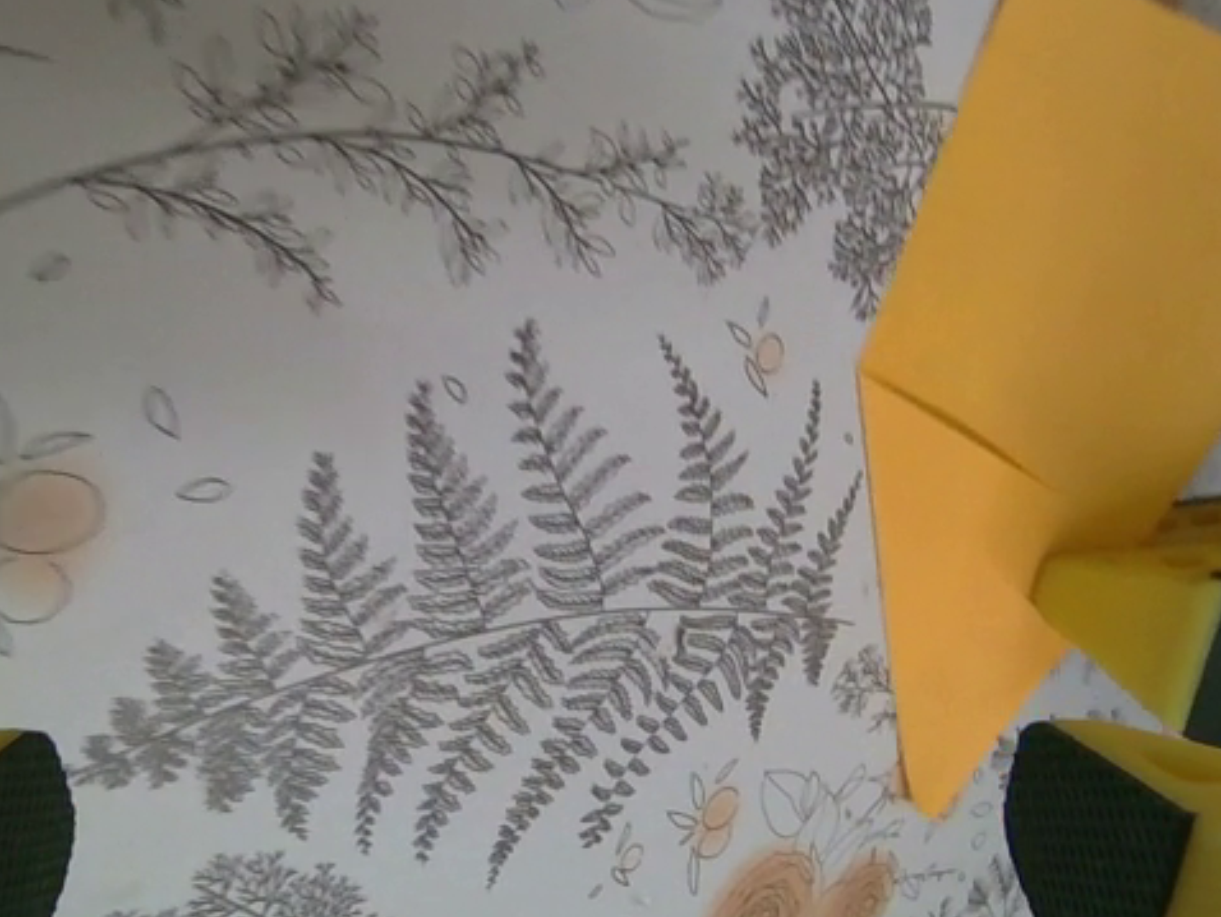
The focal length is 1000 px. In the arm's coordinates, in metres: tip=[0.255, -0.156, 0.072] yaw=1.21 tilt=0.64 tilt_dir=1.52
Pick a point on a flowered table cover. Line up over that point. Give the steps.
Flowered table cover: pixel (461, 560)
Spot straight below the gripper: (287, 559)
Offset right in the picture ≈ 0.028 m
Offset up in the picture ≈ -0.009 m
Picture right, in the arm's axes = (cos(yaw), sin(yaw)) = (cos(1.21), sin(1.21)) = (0.353, 0.936)
Picture up, in the arm's axes = (-sin(yaw), cos(yaw)) = (-0.936, 0.353)
Move = offset right × picture right + offset up × picture up = 0.028 × (0.353, 0.936) + (-0.009) × (-0.936, 0.353) = (0.018, 0.023) m
Goal = tip + move = (0.255, -0.156) + (0.018, 0.023) = (0.273, -0.133) m
Distance to move = √(0.018² + 0.023²) = 0.029 m
Lined up already (within 0.02 m)? 0.029 ≥ 0.02, so no
